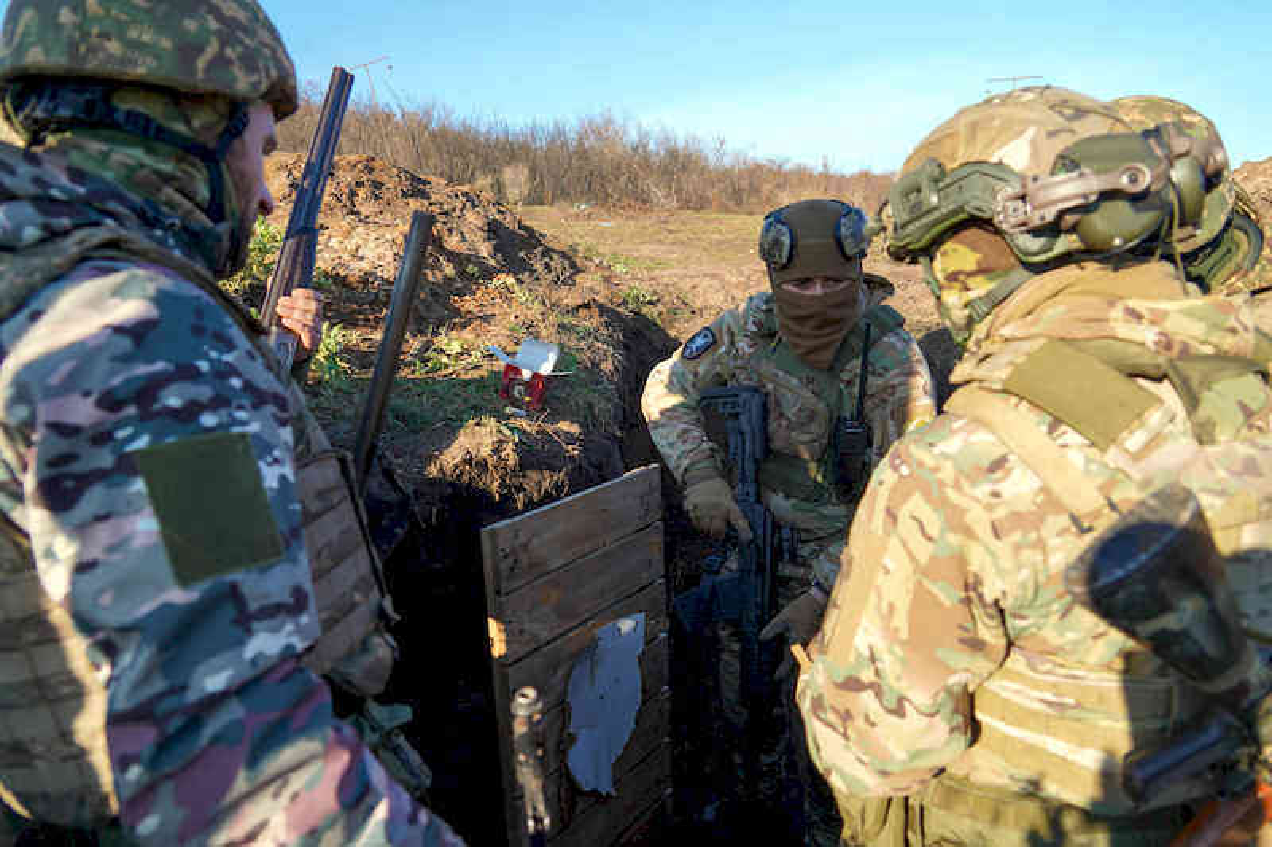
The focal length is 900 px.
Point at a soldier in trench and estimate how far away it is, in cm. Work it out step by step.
Location: (803, 423)
Edges: (775, 814), (813, 204)
Size in the image = √((813 − 775)² + (814 − 204)²) = 611 px
Actual size ≈ 114.7 cm
Distance from the camera = focal length × actual size ÷ size in the image = 900 × 114.7 ÷ 611 = 169.0 cm
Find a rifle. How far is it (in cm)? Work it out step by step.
Location: (752, 561)
Edges: (740, 386), (752, 777)
Size in the image = √((752 − 740)² + (777 − 386)²) = 391 px
Actual size ≈ 73.7 cm
Distance from the camera = focal length × actual size ÷ size in the image = 900 × 73.7 ÷ 391 = 169.6 cm
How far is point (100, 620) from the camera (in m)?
0.636
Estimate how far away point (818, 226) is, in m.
1.611
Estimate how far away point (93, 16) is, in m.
0.757
